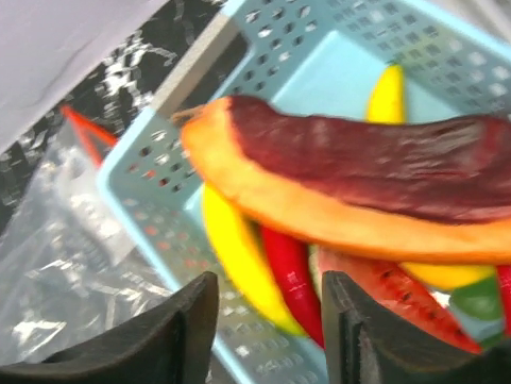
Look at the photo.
Q: real length of the yellow banana seen at column 232, row 237?
A: 111 millimeters
Q: Give your best guess for how wide the yellow banana seen at column 232, row 237 is.
A: 29 millimeters
Q: How far into the scene is the red chilli pepper seen at column 286, row 253, counting from the camera?
A: 263 millimeters
Q: At what distance from the camera does the yellow banana seen at column 232, row 237 appear?
A: 287 millimeters
Q: Quick check: how far is the red chilli pepper seen at column 286, row 253 from the basket seen at column 321, row 33?
A: 177 millimeters
